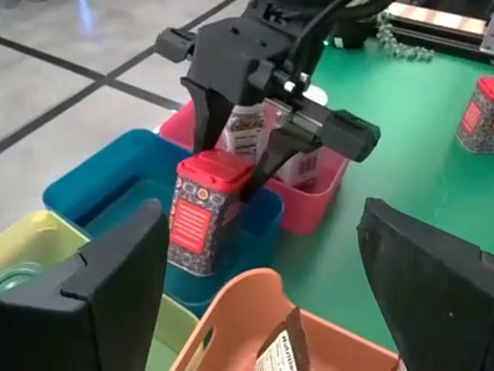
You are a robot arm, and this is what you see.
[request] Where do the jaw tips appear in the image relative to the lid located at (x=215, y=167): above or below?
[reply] below
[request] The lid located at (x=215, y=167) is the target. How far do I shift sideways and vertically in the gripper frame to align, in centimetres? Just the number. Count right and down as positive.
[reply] -1.8, 6.3
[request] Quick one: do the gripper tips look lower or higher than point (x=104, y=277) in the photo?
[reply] higher
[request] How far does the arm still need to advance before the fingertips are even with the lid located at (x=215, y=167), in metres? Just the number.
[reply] 0.190
